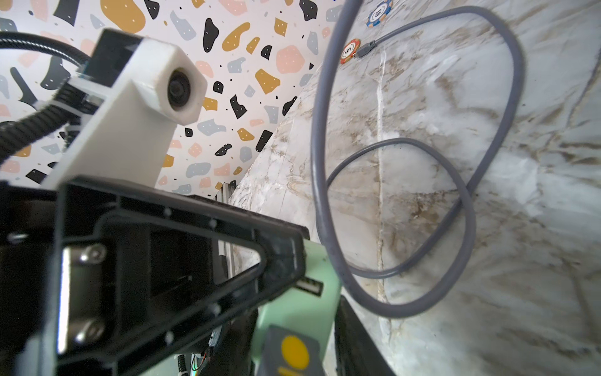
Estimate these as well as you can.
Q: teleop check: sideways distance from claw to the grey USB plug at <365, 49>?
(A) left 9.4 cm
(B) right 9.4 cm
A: B
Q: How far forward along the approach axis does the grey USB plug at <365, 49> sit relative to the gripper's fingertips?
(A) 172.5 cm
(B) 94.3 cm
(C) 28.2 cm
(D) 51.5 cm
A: C
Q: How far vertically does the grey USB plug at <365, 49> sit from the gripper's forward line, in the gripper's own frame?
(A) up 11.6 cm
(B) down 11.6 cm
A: A
